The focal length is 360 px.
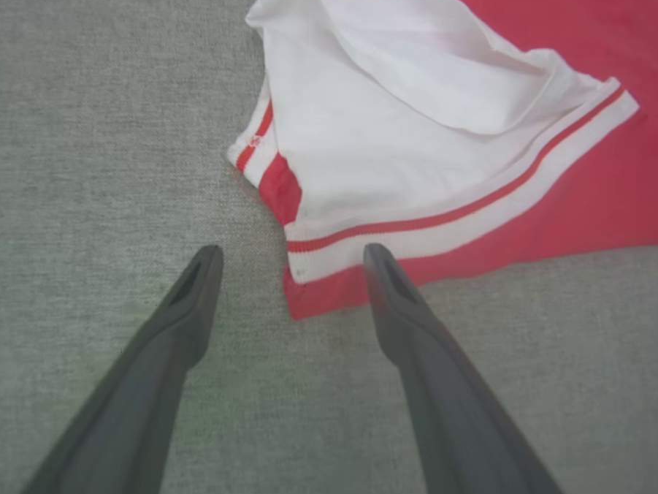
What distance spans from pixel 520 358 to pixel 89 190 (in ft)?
0.56

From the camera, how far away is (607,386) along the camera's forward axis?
146 millimetres

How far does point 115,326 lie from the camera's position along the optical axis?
0.369 ft

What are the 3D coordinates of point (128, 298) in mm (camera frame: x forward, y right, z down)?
(115, -66, 17)

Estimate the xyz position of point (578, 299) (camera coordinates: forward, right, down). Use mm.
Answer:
(149, 101, 21)

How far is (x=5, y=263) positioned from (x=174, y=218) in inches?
2.20

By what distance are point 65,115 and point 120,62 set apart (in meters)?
0.03

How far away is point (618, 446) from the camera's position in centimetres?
14.3

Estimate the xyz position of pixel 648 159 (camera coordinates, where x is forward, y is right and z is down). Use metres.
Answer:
(0.169, 0.150, -0.041)

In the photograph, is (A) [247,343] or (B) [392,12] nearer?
(A) [247,343]

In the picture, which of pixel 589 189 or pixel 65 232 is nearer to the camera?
pixel 65 232

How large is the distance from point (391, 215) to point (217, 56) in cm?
9.7

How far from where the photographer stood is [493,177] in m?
0.14

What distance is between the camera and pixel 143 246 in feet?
0.39

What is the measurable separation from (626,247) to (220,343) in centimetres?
17.3

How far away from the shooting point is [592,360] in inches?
5.76

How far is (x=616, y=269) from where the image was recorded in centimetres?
15.6

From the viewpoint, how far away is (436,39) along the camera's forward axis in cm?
14.8

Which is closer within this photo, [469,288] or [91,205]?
[91,205]

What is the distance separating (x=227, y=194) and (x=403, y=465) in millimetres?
112

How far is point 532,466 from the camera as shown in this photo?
0.05 meters
